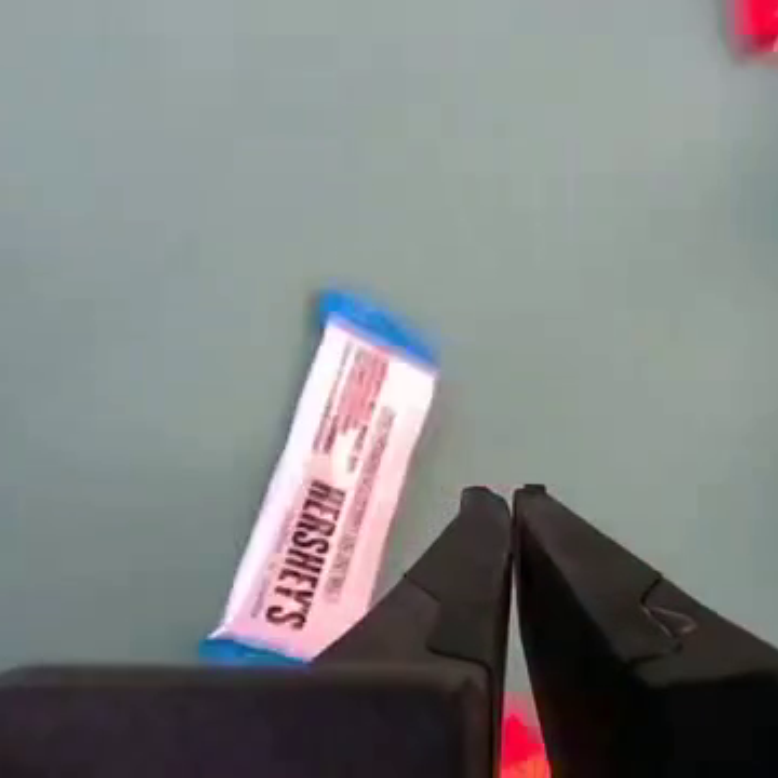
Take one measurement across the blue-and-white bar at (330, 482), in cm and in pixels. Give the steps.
Real span ≈ 3.0 cm
Opposite edges: (275, 464), (397, 504)
Span in the image = √((397 - 275)² + (504 - 464)²) = 128 px
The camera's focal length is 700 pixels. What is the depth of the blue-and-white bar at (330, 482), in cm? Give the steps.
Depth = focal length · real span / span in the image = 700 · 3.0 / 128 = 16.4 cm
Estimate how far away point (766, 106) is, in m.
0.28
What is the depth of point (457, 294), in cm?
18.7
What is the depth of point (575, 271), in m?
0.21
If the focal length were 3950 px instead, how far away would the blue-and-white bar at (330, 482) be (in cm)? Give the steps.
Depth = focal length · real span / span in the image = 3950 · 3.0 / 128 = 92.6 cm
